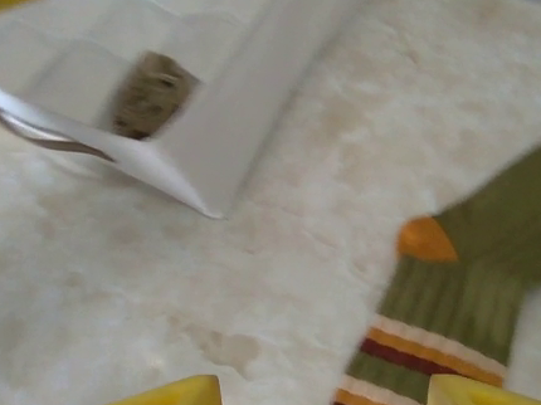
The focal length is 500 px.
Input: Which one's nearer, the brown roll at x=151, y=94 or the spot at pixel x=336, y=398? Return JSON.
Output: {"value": "spot at pixel x=336, y=398"}
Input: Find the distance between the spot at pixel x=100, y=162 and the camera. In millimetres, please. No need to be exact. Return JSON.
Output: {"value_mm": 470}
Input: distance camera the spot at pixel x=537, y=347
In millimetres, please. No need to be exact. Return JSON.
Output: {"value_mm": 304}
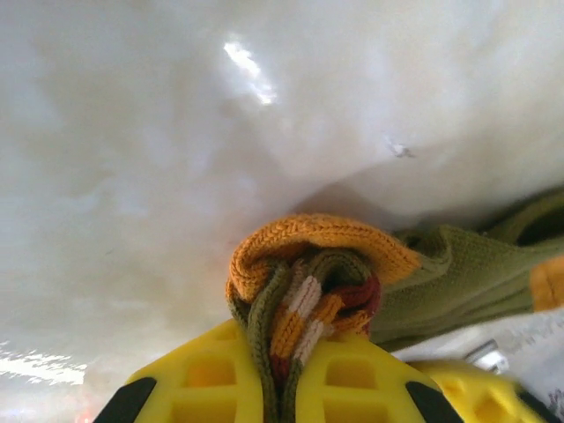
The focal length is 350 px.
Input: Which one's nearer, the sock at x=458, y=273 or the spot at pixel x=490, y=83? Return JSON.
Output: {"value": "spot at pixel x=490, y=83"}
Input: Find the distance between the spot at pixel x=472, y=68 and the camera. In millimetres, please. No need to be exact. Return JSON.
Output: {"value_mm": 73}
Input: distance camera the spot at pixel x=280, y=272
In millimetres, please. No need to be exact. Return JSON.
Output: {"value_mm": 80}
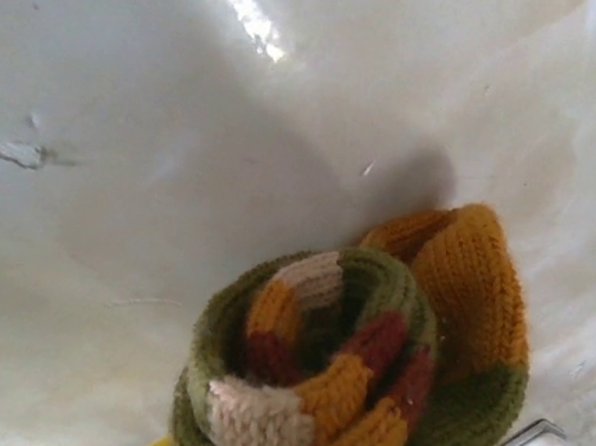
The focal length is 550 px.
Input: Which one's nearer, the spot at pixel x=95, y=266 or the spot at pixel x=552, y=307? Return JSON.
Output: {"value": "spot at pixel x=95, y=266"}
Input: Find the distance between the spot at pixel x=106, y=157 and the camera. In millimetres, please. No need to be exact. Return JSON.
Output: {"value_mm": 64}
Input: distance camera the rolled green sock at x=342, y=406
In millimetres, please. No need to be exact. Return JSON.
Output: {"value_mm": 56}
